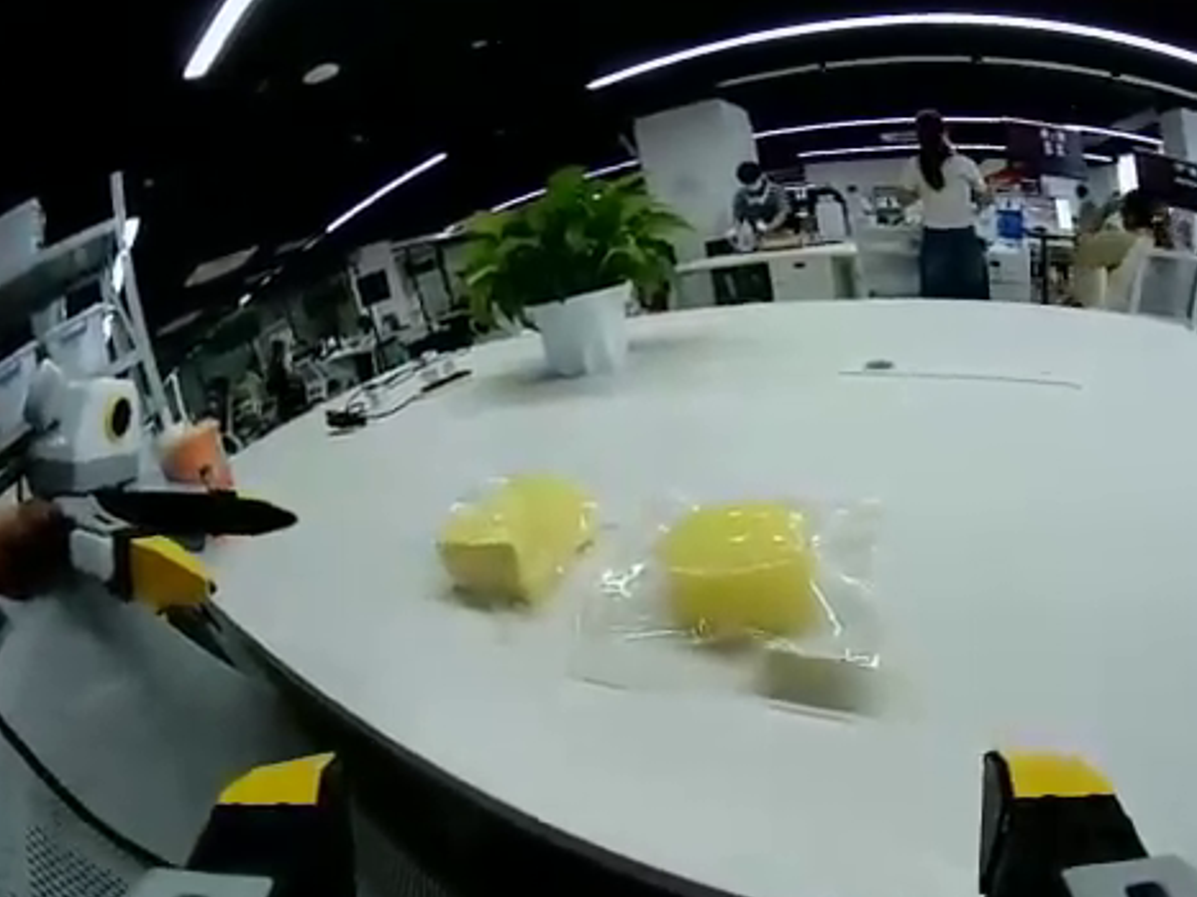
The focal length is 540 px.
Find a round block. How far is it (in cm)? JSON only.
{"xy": [739, 567], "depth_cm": 25.4}
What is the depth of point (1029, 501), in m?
0.304
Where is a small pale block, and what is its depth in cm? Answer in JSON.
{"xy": [824, 672], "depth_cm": 22.8}
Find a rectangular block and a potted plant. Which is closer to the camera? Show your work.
Rectangular block: pixel (516, 536), depth ≈ 30.7 cm
Potted plant: pixel (572, 267), depth ≈ 72.1 cm
Comparison: 30.7 < 72.1
Answer: rectangular block
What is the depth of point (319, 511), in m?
0.554
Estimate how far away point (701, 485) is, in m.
0.411
